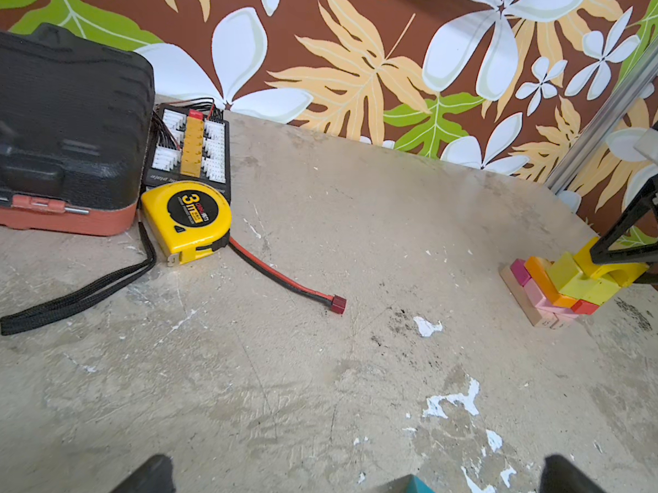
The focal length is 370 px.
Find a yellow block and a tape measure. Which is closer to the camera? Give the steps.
Yellow block: at (629, 275), depth ≈ 36.4 cm
Tape measure: at (184, 209), depth ≈ 27.2 cm
Comparison: 27.2 < 36.4
Closer to the camera: tape measure
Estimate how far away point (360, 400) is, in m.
0.25
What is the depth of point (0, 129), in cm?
20.9
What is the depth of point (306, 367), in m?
0.25
